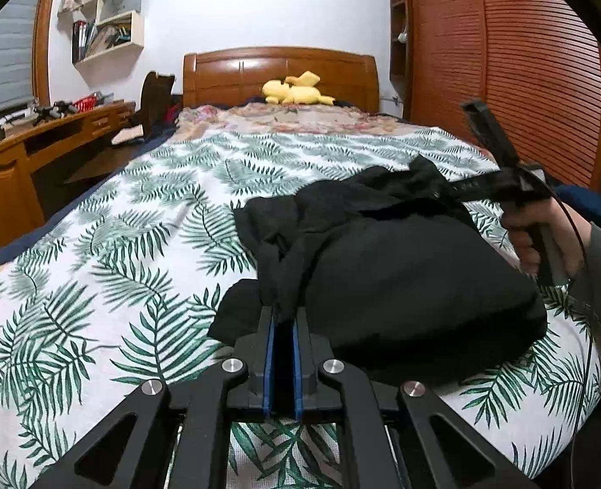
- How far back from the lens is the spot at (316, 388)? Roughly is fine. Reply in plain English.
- The estimated depth of the spot at (316, 388) from the camera is 0.07 meters.
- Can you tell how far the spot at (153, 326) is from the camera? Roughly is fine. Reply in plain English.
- The distance between the lens and the spot at (153, 326) is 0.17 meters.
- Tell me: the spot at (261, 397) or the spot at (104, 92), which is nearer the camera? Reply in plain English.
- Of the spot at (261, 397) and the spot at (104, 92), the camera is closer to the spot at (261, 397).
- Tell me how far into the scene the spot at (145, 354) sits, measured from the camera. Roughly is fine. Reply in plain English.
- The spot at (145, 354) has a depth from the camera of 0.15 meters.
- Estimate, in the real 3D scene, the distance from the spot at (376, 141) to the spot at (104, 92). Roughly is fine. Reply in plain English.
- The distance from the spot at (376, 141) to the spot at (104, 92) is 1.88 meters.
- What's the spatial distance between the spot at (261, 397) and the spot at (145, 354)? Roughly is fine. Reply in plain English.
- The spot at (261, 397) and the spot at (145, 354) are 0.13 meters apart.
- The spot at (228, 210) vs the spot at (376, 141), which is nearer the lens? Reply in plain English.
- When the spot at (228, 210) and the spot at (376, 141) are compared by distance to the camera, the closer is the spot at (228, 210).
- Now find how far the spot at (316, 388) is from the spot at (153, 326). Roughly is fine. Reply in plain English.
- The real-world distance between the spot at (153, 326) and the spot at (316, 388) is approximately 0.15 meters.
